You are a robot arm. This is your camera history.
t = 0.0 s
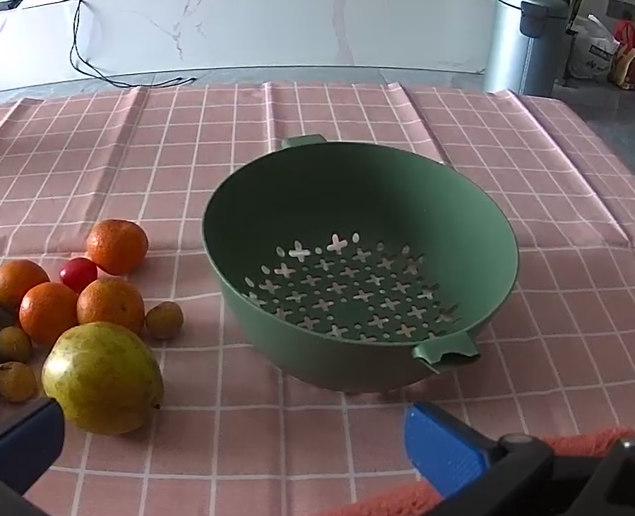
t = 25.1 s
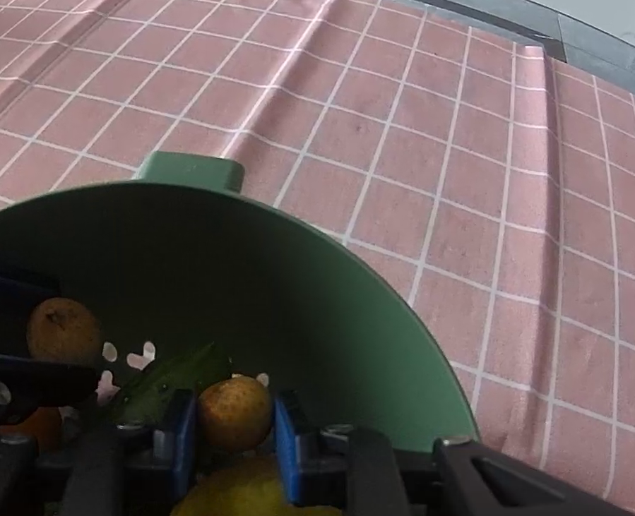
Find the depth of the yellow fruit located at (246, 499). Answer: Approximately 0.4 feet.
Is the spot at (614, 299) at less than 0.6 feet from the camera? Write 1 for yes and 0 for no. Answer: 0
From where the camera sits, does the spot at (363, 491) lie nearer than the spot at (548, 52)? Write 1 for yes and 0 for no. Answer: 1
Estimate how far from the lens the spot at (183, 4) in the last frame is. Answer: About 1.2 feet from the camera.
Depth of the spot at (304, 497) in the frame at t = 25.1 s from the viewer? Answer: Estimated at 0.3 feet.
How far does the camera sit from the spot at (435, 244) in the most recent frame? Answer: About 0.9 feet.
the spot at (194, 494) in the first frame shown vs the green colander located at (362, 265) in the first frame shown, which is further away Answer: Looks like the green colander located at (362, 265) in the first frame shown.
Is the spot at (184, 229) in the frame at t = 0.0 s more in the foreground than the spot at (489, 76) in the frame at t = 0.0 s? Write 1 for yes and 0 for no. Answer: 1
